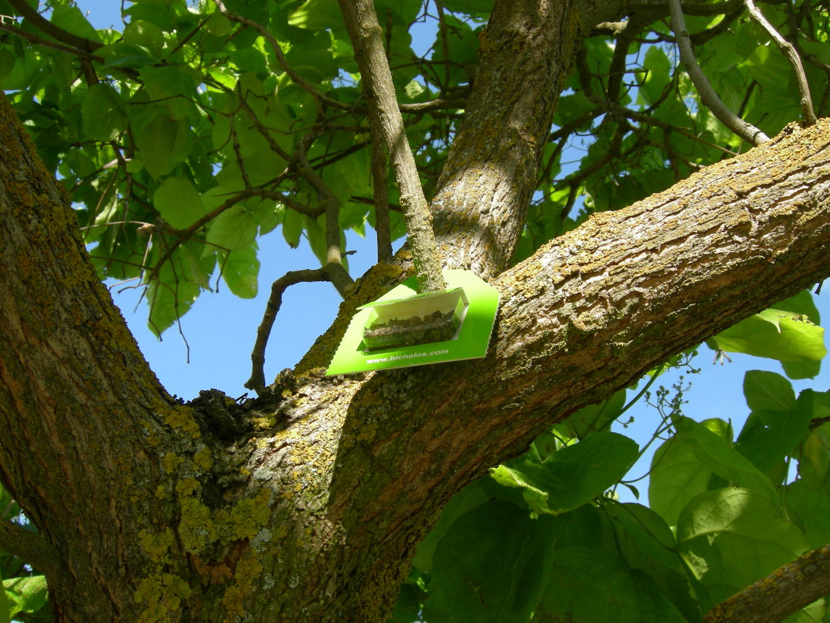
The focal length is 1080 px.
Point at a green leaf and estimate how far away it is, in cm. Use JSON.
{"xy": [570, 472], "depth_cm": 92.6}
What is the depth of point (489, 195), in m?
0.930
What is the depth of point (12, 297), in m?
0.733
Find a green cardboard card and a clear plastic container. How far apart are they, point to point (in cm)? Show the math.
Green cardboard card: at (419, 326), depth ≈ 74.4 cm
Clear plastic container: at (415, 319), depth ≈ 75.0 cm
Difference in the image plane ≈ 0.5 cm
Depth difference = 75.0 − 74.4 = 0.6 cm
Distance = √(difference in the image plane² + depth difference²) = √(0.5² + 0.6²) = 0.8 cm
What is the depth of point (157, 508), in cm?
74.3
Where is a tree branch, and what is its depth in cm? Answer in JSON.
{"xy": [271, 316], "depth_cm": 99.8}
